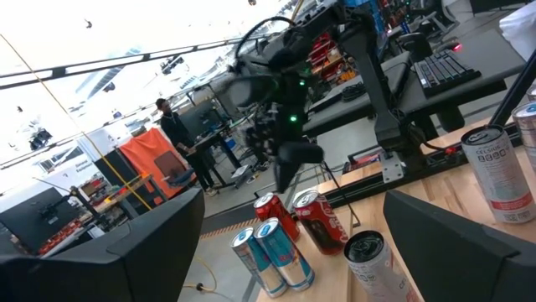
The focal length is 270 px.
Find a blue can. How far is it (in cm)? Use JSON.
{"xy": [246, 247], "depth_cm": 49.0}
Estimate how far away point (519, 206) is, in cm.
41.0
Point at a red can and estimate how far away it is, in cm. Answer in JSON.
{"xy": [321, 222], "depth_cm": 50.3}
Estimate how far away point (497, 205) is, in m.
0.42
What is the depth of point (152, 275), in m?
0.07
